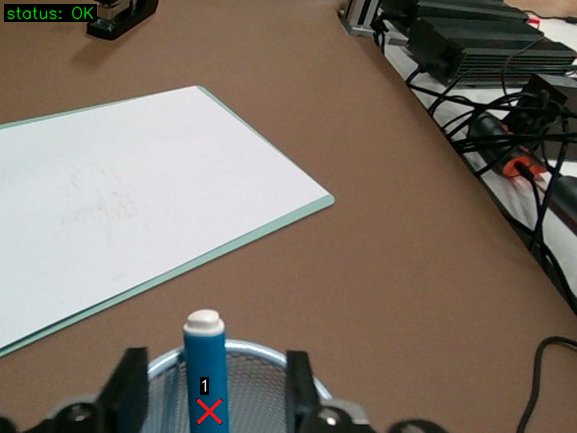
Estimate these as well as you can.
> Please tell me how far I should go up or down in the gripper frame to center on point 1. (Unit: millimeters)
8 mm down.
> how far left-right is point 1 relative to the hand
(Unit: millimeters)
3 mm to the left.
